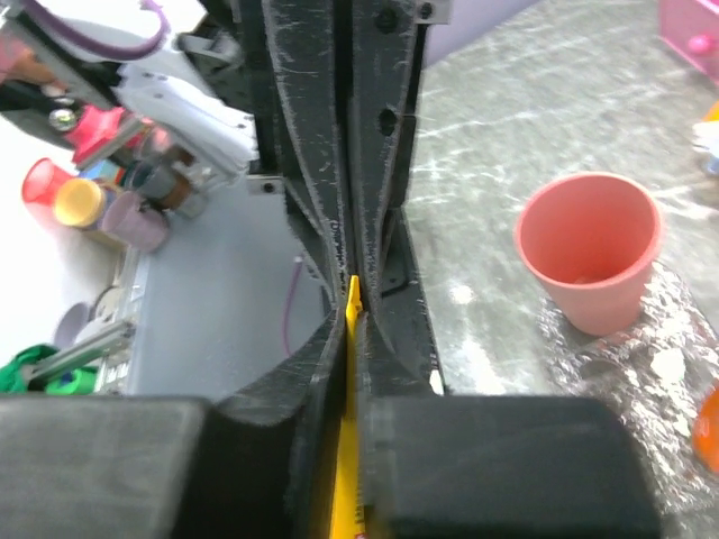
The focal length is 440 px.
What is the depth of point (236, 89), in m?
0.285
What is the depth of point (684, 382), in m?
0.327
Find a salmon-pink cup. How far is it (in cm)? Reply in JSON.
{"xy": [588, 235], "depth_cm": 34.5}
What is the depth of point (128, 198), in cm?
76.6
